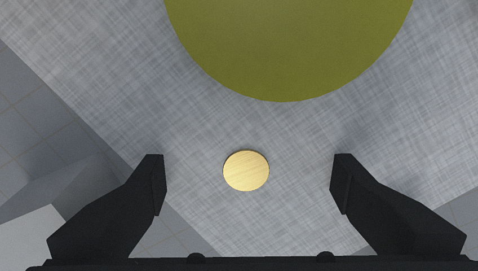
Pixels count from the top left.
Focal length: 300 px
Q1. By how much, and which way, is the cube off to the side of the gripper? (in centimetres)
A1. Left by 6.7cm

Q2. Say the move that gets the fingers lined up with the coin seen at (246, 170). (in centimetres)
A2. Left by 0.1cm, up by 0.2cm

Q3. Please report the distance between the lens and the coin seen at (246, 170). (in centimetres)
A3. 13.5cm

